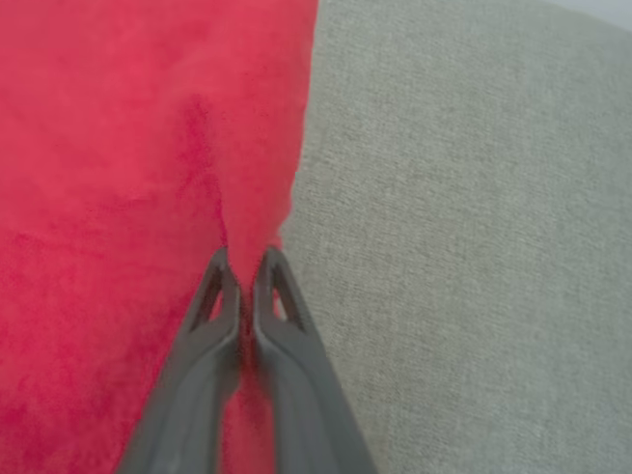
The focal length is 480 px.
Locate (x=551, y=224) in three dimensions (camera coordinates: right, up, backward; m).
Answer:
(0.115, 0.006, -0.247)

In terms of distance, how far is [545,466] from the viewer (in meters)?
0.209

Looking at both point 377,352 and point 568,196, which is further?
point 568,196

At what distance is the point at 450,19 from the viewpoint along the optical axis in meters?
0.288

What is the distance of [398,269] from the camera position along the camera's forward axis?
21.5 cm

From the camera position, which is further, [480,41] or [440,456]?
[480,41]

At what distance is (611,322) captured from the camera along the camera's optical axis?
0.240m

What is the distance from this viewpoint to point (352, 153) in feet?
0.750

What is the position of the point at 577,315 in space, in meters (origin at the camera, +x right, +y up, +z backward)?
(0.120, -0.036, -0.235)

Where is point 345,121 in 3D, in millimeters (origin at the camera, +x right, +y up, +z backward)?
(14, 57, -234)

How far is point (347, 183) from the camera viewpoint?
0.729 feet

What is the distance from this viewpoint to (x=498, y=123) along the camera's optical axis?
0.859 feet

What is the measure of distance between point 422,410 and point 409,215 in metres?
0.083

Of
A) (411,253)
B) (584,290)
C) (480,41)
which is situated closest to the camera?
(411,253)

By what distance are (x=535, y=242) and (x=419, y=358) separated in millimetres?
86

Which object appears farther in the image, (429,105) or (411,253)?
(429,105)

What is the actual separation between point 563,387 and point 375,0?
225 millimetres

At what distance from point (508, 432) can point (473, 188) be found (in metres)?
0.109

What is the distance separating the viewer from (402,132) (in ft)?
0.792

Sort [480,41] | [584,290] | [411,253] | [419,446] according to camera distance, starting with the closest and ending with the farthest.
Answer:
[419,446] < [411,253] < [584,290] < [480,41]

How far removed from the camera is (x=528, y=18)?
31.2cm

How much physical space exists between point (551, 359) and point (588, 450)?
1.52 inches

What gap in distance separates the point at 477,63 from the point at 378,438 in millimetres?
208
